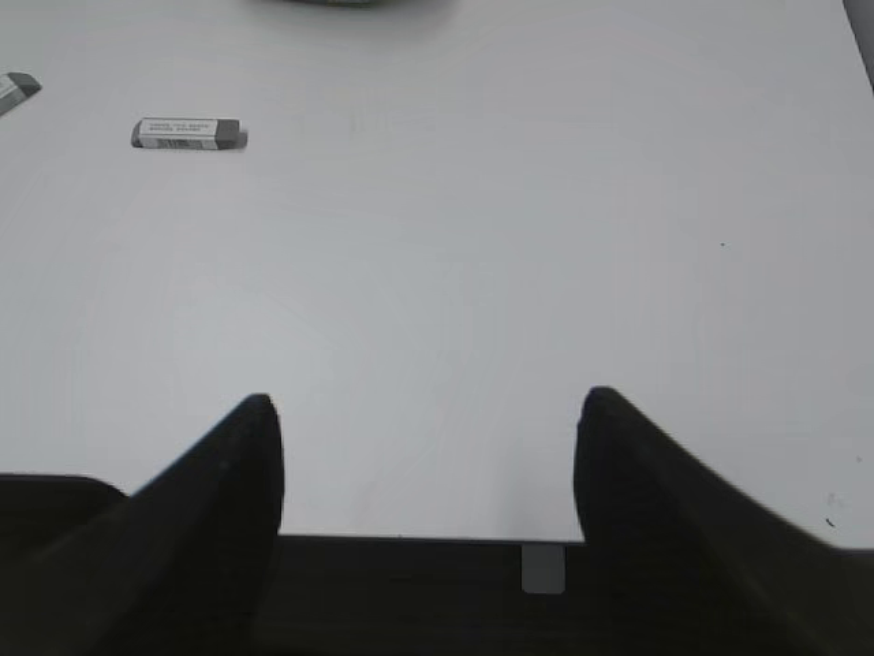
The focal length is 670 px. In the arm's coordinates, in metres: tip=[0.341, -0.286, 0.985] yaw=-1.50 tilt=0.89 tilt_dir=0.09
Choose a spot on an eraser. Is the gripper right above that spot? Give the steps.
Eraser: pixel (153, 133)
Spot straight below the gripper: (438, 559)
Offset right in the picture ≈ -0.159 m
Offset up in the picture ≈ 0.234 m
Picture right, in the arm's axes = (cos(yaw), sin(yaw)) = (cos(-1.50), sin(-1.50)) = (0.071, -0.997)
Picture up, in the arm's axes = (-sin(yaw), cos(yaw)) = (0.997, 0.071)
Move = offset right × picture right + offset up × picture up = -0.159 × (0.071, -0.997) + 0.234 × (0.997, 0.071) = (0.222, 0.175) m
Goal = tip + move = (0.341, -0.286) + (0.222, 0.175) = (0.563, -0.111) m
Length of the move = √(0.222² + 0.175²) = 0.283 m
Lined up (within 0.02 m)? 0.283 ≥ 0.02, so no
